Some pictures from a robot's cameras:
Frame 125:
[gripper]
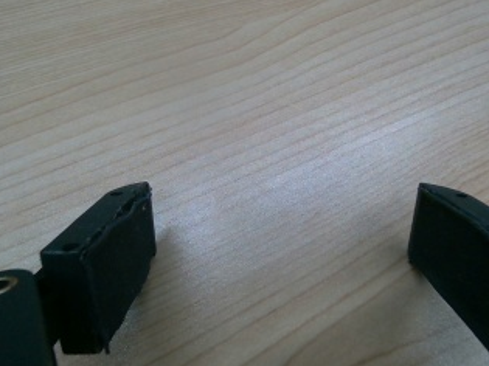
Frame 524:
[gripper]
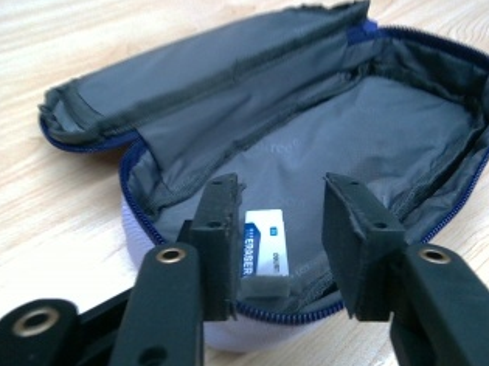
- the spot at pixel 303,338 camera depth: 146 mm
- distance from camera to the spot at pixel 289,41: 214 mm
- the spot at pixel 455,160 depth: 195 mm
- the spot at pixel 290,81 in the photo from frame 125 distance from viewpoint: 138 mm
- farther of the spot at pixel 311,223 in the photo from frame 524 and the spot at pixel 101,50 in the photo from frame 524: The spot at pixel 101,50 in the photo from frame 524
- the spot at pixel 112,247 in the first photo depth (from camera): 69 mm
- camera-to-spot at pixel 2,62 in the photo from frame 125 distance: 146 mm
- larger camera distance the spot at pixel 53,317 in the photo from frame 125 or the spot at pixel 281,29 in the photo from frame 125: The spot at pixel 281,29 in the photo from frame 125
